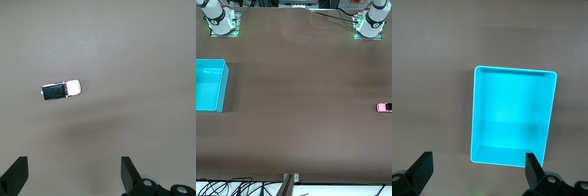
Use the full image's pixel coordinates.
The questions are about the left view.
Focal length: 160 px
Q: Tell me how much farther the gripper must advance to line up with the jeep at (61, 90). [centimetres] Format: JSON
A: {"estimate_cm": 37.0}
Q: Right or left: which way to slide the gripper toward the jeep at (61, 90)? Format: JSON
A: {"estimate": "left"}
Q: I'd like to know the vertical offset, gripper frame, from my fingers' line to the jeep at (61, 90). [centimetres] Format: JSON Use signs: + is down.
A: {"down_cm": -6.1}
